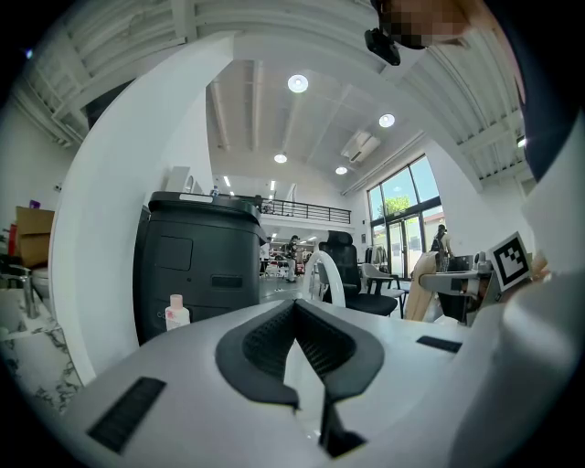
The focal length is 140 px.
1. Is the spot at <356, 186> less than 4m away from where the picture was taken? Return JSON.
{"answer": false}
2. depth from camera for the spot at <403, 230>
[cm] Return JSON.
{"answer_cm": 428.6}
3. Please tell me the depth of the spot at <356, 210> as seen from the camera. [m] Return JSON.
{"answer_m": 6.043}
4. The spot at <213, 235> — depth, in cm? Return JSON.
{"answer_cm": 49.7}
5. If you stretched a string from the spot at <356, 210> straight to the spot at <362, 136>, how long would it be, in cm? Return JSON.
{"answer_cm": 321.3}
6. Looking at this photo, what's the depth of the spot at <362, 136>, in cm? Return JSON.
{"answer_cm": 378.3}
